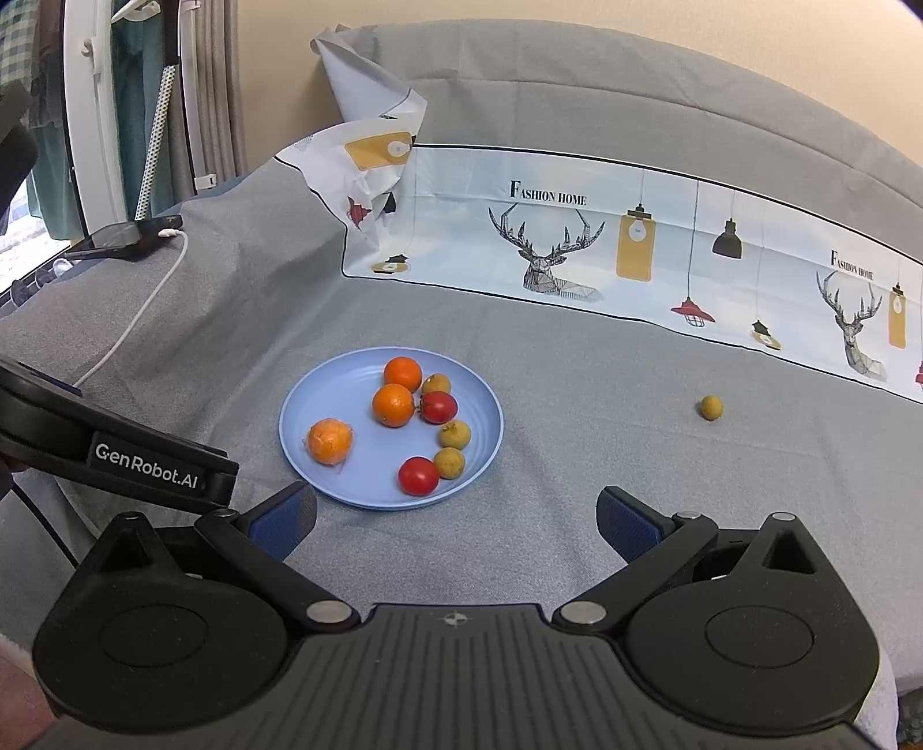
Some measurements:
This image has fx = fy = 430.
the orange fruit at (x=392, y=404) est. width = 3.8 centimetres
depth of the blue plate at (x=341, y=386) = 41.9 centimetres
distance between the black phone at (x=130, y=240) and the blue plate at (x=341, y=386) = 26.5 centimetres
